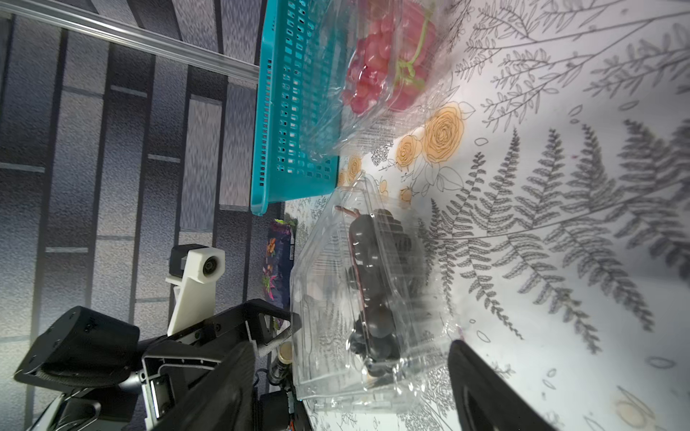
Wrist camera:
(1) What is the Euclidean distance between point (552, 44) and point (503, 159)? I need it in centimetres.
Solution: 5.3
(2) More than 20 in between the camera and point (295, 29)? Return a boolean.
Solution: False
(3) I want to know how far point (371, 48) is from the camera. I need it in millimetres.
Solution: 209
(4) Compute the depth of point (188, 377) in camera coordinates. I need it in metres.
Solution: 0.208
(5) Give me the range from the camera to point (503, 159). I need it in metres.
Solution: 0.137
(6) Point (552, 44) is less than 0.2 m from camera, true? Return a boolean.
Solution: True
